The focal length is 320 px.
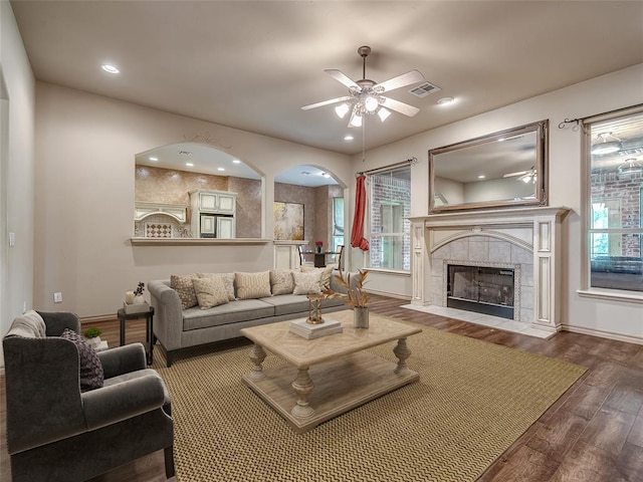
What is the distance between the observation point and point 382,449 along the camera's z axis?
1752mm

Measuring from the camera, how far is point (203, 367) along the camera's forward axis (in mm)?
2854

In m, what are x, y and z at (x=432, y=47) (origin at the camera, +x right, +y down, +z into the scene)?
(1.10, -1.91, 3.13)

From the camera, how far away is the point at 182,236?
8.26 meters

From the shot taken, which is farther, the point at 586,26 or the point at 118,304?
the point at 118,304

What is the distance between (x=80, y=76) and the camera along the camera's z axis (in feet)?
12.3

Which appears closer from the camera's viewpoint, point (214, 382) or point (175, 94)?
point (214, 382)

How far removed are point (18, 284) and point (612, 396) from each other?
5.16 metres

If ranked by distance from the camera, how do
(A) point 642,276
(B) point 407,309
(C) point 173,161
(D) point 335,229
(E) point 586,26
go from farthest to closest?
(D) point 335,229 → (C) point 173,161 → (B) point 407,309 → (A) point 642,276 → (E) point 586,26

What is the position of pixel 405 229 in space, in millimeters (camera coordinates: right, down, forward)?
(1632, -225, 6164)

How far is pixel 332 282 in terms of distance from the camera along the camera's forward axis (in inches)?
171

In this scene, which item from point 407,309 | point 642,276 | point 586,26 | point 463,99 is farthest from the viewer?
point 407,309

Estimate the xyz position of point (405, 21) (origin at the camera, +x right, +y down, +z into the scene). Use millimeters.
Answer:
(728, -1904, 2748)

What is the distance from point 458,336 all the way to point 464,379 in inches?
46.3

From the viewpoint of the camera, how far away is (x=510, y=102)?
4.41 m

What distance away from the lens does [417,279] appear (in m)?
5.46

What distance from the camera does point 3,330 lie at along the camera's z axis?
2557 millimetres

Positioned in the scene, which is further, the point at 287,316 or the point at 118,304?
the point at 118,304

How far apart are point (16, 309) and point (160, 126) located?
298cm

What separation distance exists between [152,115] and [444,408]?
5.11 meters

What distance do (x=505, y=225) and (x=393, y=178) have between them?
252 centimetres

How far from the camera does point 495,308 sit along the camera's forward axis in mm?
4688

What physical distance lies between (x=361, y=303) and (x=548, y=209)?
2964 mm
